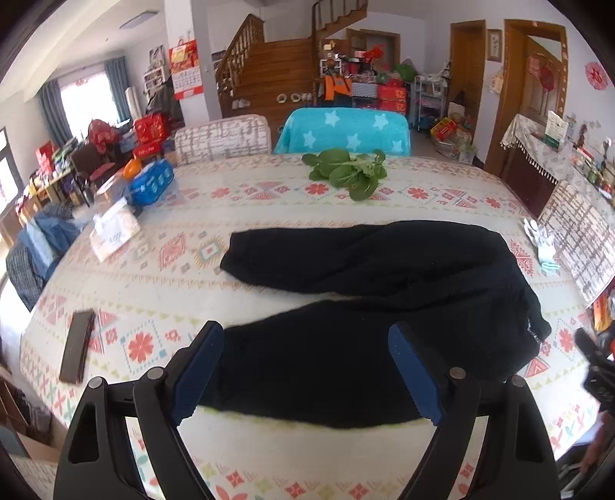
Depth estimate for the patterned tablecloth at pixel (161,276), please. ~380mm
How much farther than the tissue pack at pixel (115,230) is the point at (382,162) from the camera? ~146mm
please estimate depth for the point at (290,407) ~223mm
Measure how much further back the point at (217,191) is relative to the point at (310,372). ~319mm
